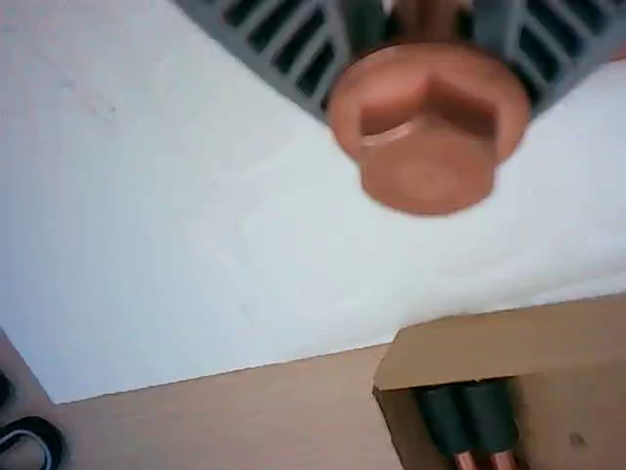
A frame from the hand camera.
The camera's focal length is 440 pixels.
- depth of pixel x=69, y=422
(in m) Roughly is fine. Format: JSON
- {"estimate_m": 0.26}
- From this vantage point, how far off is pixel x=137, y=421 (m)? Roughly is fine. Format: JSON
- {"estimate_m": 0.26}
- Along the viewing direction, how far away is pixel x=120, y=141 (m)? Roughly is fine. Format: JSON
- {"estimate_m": 0.23}
